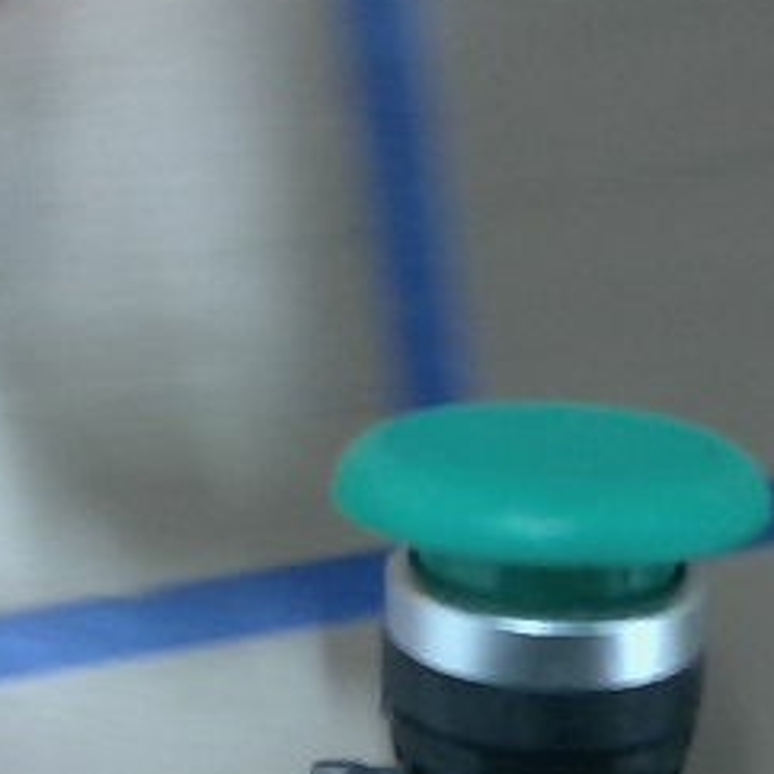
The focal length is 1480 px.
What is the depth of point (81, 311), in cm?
22.1
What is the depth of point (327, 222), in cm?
22.1
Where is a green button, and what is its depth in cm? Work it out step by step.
Pixel: (548, 494)
Endpoints: (343, 508), (772, 508)
Size in the image = 772 - 343 = 429 px
Physical size ≈ 3.7 cm
Depth = focal length · physical size / size in the image = 1480 · 3.7 / 429 = 12.8 cm
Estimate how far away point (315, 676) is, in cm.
23.3
